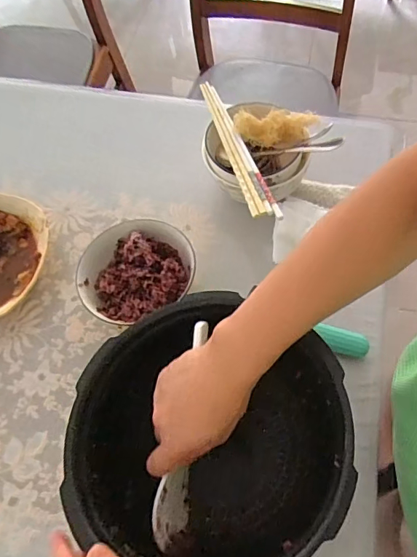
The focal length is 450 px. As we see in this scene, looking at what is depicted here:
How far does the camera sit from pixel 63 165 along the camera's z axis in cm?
71.5

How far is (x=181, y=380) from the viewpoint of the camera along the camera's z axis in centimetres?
37.5

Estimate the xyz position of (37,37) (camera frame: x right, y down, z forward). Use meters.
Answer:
(-0.496, -0.712, 1.345)

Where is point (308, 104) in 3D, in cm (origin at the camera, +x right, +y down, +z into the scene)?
(30.4, -53.0, 129.9)

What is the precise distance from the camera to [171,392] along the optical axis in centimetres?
38.0

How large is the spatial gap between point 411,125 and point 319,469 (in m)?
1.571

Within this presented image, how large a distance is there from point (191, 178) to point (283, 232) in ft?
0.583

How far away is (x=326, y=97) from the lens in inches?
50.54

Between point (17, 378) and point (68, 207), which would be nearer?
point (17, 378)

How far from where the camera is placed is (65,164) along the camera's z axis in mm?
713

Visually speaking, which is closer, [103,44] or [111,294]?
[111,294]

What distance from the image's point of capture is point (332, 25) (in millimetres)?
1074

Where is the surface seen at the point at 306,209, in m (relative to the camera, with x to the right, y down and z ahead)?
(0.135, -0.096, 0.598)

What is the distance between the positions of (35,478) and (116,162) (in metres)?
0.430

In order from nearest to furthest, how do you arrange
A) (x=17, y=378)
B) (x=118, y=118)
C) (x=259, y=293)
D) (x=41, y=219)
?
(x=259, y=293), (x=17, y=378), (x=41, y=219), (x=118, y=118)

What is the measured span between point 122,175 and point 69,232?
11.4 cm

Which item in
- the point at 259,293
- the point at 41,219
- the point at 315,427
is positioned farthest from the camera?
the point at 41,219

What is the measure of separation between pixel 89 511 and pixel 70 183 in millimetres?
473

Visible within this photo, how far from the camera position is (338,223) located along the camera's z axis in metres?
0.299

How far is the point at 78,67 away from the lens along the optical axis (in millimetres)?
1396

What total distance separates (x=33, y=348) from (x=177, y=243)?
21.7 centimetres

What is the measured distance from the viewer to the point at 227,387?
0.357 metres

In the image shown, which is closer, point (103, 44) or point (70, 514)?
point (70, 514)
